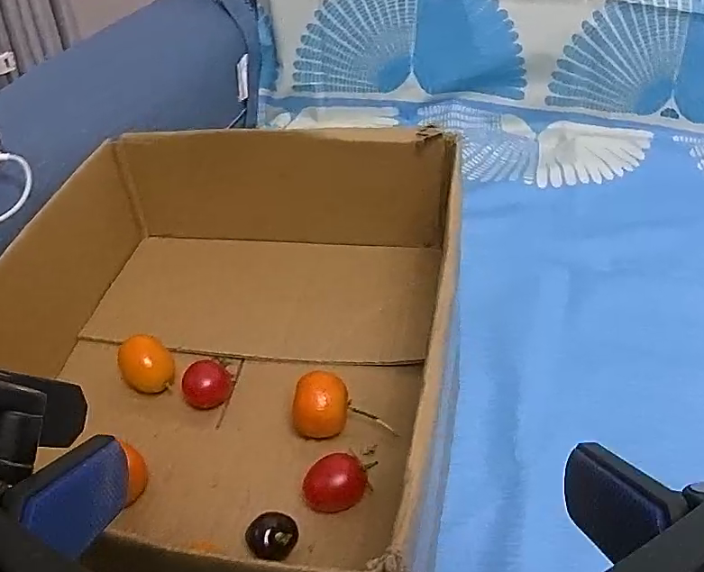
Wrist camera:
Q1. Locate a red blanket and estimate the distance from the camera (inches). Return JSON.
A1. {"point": null, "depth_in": null}

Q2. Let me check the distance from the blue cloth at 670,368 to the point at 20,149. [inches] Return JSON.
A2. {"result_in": 20.5}

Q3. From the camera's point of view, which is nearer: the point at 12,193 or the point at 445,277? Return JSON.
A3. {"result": "point at 445,277"}

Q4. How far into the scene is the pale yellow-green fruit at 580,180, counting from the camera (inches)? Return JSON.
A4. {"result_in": null}

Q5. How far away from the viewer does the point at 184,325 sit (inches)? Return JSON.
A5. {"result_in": 19.1}

